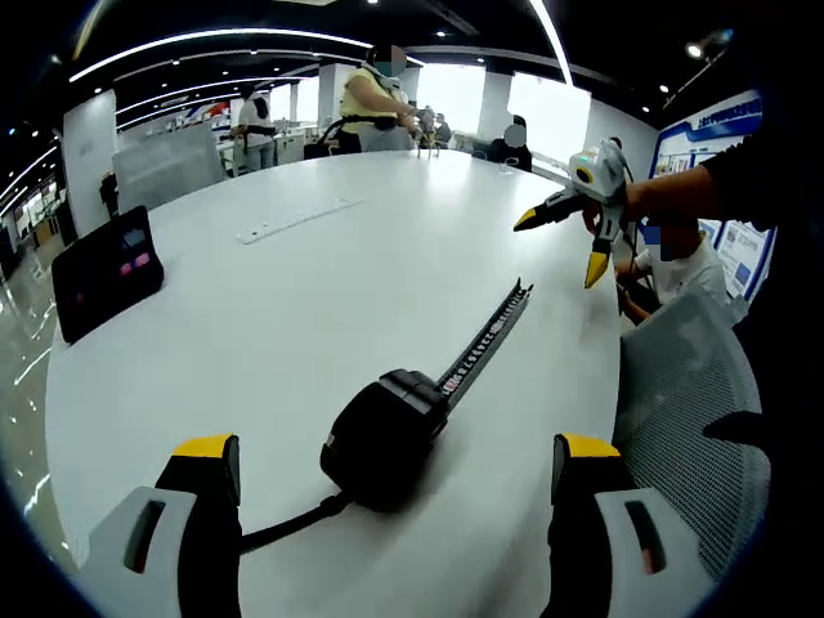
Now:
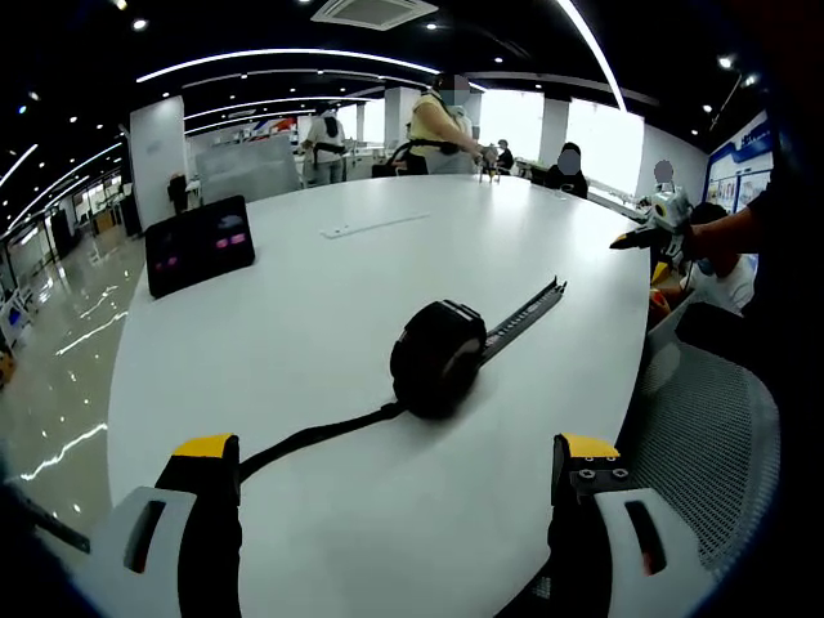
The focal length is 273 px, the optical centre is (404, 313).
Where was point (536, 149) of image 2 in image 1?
[475, 122]
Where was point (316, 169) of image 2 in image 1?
[246, 153]
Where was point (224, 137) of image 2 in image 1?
[157, 127]
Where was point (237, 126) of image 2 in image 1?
[169, 115]
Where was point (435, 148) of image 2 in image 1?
[369, 124]
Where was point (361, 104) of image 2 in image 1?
[295, 83]
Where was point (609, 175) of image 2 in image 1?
[551, 147]
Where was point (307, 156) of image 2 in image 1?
[236, 141]
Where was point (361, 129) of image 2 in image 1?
[294, 108]
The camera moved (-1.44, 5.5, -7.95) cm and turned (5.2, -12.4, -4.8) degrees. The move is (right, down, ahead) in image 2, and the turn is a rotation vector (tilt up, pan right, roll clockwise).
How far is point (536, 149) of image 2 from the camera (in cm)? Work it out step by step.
In image 1: (475, 122)
Lens distortion: too large to triangulate
Depth by eye: about 439.4 cm
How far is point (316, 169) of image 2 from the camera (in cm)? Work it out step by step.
In image 1: (246, 153)
Lens distortion: too large to triangulate
Depth by eye: about 260.6 cm
